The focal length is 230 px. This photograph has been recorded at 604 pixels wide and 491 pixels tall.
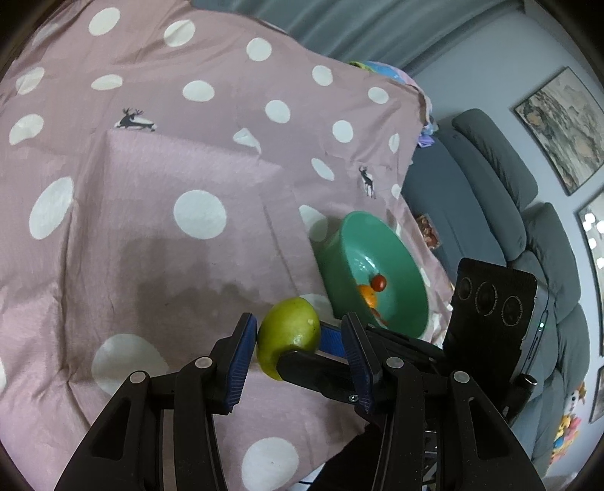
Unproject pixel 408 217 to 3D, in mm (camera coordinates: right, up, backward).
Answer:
(381, 142, -745)

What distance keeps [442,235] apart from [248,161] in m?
0.723

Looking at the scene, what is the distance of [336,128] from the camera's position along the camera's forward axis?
1.884ft

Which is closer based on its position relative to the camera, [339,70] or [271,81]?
[271,81]

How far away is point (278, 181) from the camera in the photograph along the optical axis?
0.339 metres

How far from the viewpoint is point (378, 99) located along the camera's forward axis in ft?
1.884

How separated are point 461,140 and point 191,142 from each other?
1156 mm

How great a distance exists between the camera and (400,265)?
393 millimetres

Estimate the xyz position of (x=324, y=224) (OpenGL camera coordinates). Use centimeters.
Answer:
(4.1, 5.7, -39.6)

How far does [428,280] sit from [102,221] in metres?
0.823

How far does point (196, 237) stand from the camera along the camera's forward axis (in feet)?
0.794

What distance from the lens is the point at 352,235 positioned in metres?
0.373

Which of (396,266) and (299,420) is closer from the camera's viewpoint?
(299,420)

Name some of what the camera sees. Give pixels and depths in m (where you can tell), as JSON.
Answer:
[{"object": "pink dotted tablecloth", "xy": [151, 196], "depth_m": 0.224}, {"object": "grey sofa", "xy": [510, 196]}, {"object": "green bowl", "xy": [328, 257], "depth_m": 0.285}, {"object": "green round fruit", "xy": [289, 331], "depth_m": 0.111}]

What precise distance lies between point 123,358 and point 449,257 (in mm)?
904

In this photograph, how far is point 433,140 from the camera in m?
0.810

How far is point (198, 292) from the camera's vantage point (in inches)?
8.46

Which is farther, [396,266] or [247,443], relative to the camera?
[396,266]
